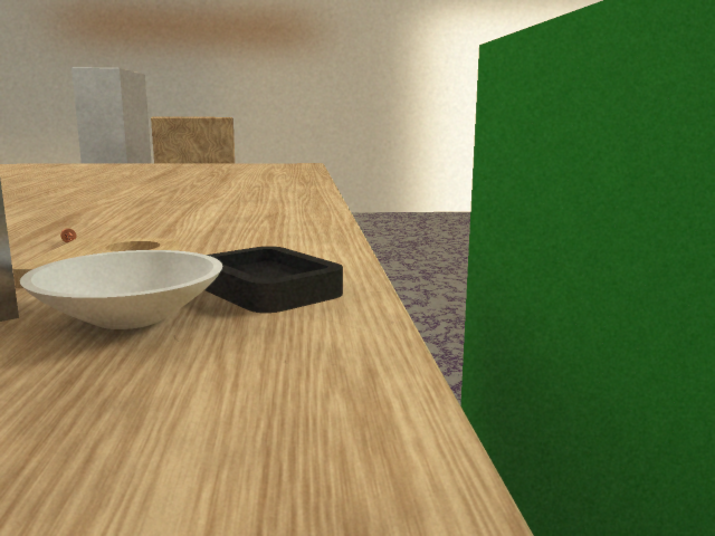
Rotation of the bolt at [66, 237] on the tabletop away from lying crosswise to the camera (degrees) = 60
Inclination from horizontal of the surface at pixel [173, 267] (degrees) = 44
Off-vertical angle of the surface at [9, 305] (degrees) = 0
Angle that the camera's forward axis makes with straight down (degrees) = 76
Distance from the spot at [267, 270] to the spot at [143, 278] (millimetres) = 74
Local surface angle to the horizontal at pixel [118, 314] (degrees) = 39
